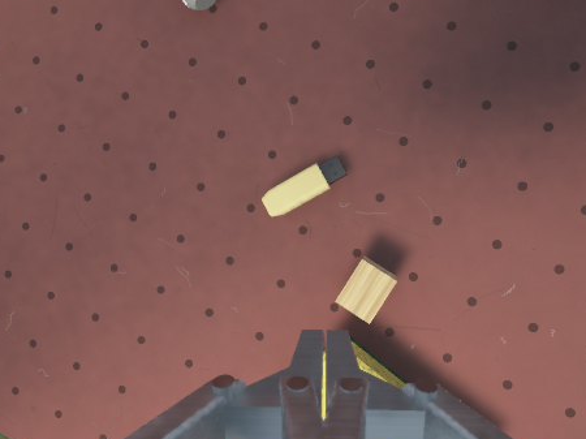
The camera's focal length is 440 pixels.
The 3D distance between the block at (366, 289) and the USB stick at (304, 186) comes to 66 millimetres.
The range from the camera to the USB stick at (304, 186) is 246 millimetres.
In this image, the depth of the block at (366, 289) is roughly 224 millimetres.
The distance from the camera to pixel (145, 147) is 278 millimetres.
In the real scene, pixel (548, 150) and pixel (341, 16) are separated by 136 millimetres, point to point.
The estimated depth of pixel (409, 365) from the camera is 242 millimetres.
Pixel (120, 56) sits 282 millimetres from the camera.
